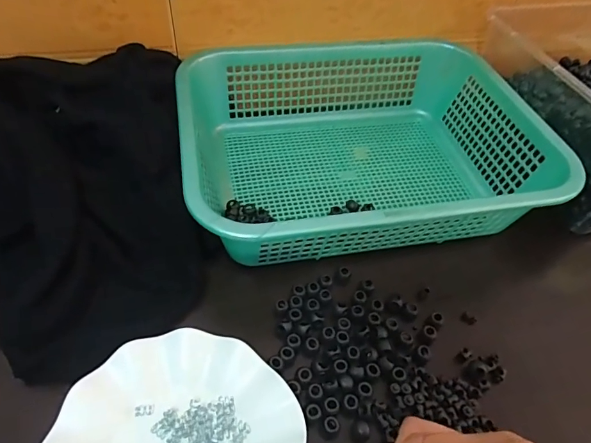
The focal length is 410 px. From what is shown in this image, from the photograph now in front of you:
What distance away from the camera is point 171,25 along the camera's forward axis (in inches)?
18.85

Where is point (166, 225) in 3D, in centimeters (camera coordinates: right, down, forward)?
(-12.2, 0.3, 38.3)

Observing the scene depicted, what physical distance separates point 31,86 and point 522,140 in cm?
50.3

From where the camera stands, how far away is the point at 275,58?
524 mm

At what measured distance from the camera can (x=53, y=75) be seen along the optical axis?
1.205 ft

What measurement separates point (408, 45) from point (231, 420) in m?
0.493

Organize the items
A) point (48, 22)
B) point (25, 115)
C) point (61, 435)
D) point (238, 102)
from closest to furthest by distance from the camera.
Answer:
point (61, 435), point (25, 115), point (48, 22), point (238, 102)

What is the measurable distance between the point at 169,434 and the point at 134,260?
0.495 feet

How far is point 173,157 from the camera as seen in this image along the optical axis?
1.268ft

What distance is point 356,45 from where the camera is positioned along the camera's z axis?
0.537 metres

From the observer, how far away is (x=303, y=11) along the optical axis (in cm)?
50.8

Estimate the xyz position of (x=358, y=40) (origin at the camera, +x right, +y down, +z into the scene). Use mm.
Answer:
(82, -237, 542)

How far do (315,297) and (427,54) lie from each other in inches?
14.71

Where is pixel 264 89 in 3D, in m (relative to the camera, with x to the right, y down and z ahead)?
(-0.042, -0.176, 0.546)

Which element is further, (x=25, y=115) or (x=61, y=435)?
(x=25, y=115)

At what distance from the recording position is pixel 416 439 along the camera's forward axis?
22.1cm

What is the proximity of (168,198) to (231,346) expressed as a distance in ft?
0.483

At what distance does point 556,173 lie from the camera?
432 mm

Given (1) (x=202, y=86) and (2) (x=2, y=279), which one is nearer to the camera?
(2) (x=2, y=279)

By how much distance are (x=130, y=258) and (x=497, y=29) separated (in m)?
0.520

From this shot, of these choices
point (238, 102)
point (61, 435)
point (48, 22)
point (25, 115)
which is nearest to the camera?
point (61, 435)

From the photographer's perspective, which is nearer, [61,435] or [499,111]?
[61,435]

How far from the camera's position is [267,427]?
0.323 m
